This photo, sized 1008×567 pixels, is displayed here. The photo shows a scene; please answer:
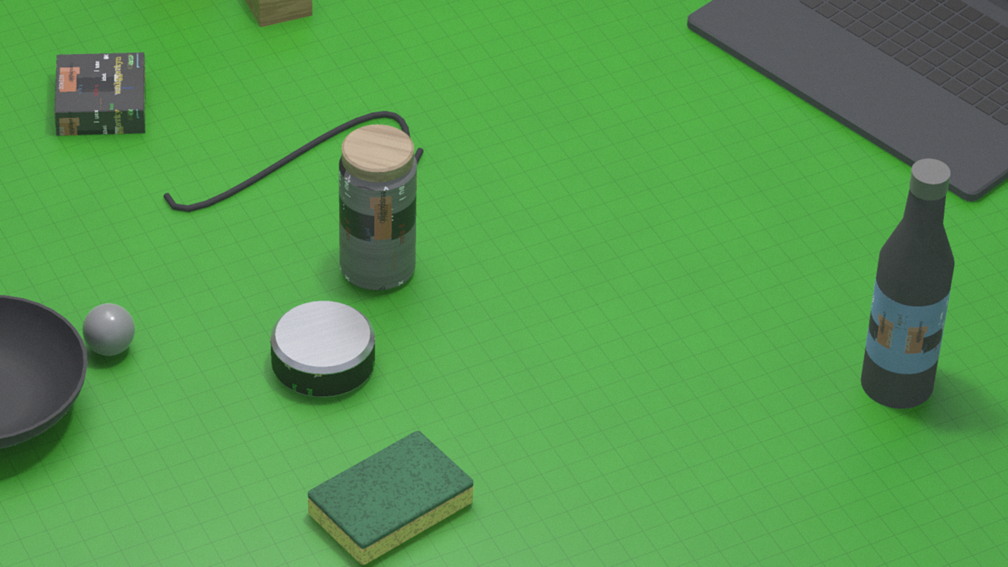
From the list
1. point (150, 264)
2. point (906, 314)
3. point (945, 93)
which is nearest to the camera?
point (906, 314)

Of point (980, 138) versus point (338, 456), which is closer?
point (338, 456)

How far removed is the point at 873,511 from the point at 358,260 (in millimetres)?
480

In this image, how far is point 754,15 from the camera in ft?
9.663

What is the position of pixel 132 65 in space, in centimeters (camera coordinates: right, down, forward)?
(-33.2, -19.5, 284.0)

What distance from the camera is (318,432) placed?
2554mm

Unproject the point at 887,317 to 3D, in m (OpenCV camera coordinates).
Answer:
(0.305, 0.027, 2.533)

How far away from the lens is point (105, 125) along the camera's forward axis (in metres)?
2.806

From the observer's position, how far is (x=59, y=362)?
258.0 cm

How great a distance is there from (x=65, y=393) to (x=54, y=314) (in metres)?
0.070

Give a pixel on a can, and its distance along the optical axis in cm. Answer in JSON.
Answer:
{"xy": [322, 349], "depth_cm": 257.4}

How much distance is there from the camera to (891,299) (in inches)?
99.19

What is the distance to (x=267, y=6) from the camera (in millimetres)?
2917

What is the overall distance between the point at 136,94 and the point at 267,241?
0.203 meters

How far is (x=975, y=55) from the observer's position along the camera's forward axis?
9.549 feet

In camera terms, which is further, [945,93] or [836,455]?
[945,93]

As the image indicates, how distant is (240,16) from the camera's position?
9.651 ft

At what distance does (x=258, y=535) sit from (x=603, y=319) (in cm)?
37.2

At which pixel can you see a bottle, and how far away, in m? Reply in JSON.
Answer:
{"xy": [911, 296], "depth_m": 2.507}
